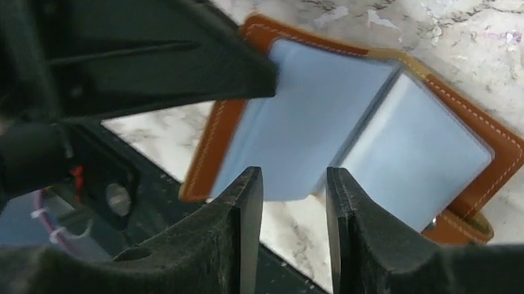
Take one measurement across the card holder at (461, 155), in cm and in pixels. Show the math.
True size ~ 14.3 cm
Opposite edges: (214, 105), (506, 180)
Size in pixels = sqrt((506 - 214)**2 + (180 - 105)**2) = 301 px
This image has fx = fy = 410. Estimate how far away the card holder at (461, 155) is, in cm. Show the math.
Depth = focal length * true size / size in pixels = 410 * 14.3 / 301 = 19.5 cm
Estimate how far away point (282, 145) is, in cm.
19.3
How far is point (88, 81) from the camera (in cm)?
14.9
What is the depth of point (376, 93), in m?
0.196
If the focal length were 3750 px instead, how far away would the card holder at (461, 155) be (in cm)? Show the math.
Depth = focal length * true size / size in pixels = 3750 * 14.3 / 301 = 178.2 cm
